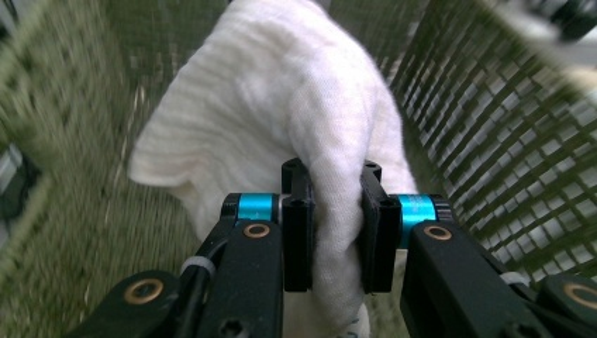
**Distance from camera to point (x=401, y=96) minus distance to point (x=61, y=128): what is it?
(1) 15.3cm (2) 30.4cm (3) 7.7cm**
(1) 15.3cm

